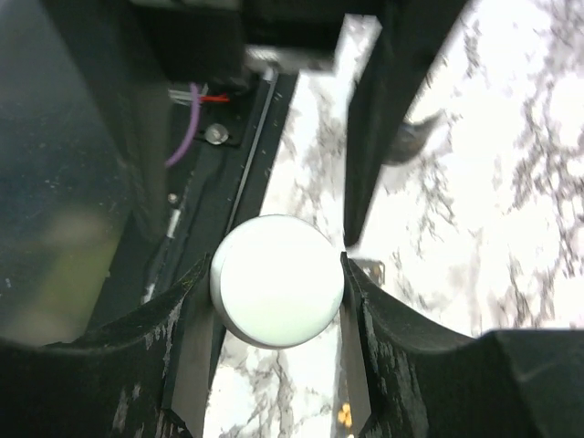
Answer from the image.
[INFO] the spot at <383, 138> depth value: 5.3 in
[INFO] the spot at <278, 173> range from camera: 17.8 in
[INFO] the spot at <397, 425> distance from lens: 2.8 in
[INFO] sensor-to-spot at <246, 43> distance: 6.4 in
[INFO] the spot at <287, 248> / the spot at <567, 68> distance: 21.6 in
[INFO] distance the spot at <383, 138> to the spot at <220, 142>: 14.2 in
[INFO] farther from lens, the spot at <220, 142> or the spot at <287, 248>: The spot at <220, 142>
